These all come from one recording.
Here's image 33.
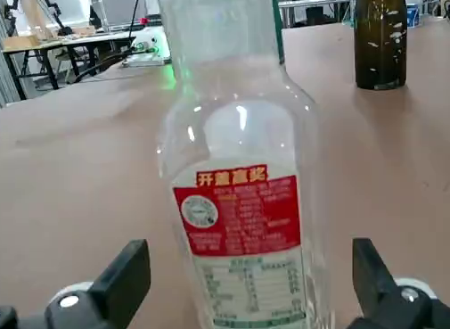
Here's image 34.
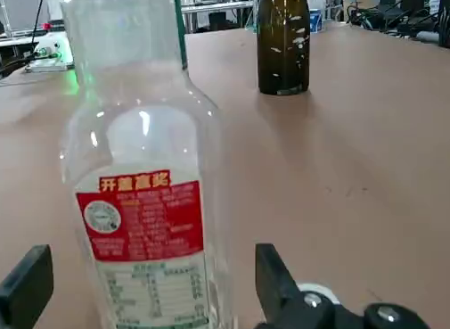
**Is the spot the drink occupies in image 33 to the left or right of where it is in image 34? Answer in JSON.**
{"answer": "right"}

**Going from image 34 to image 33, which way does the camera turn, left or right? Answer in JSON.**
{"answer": "left"}

